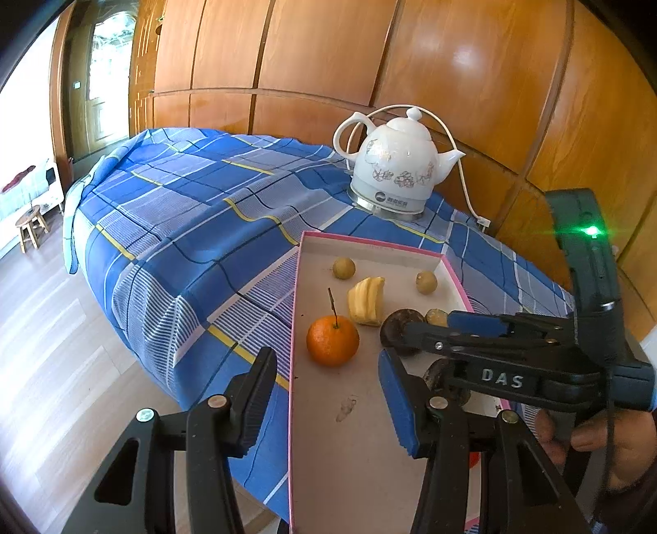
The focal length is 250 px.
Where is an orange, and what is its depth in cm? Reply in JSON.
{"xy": [332, 341], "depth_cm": 18.2}
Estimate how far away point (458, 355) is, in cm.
10.6
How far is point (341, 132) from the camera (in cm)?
38.6
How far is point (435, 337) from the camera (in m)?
0.148
